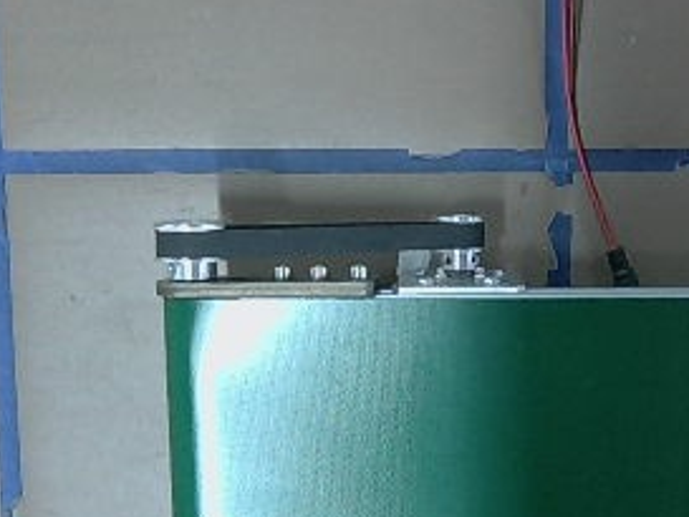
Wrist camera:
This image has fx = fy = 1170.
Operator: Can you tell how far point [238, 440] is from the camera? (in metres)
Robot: Roughly 0.440 metres.
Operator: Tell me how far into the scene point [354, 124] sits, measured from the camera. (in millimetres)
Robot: Roughly 495 millimetres.
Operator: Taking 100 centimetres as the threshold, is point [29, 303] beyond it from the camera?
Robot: No.
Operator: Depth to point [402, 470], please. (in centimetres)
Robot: Roughly 43.5 centimetres.
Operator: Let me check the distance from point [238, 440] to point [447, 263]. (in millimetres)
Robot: Roughly 105 millimetres.
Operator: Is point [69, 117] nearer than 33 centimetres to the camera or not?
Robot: No.
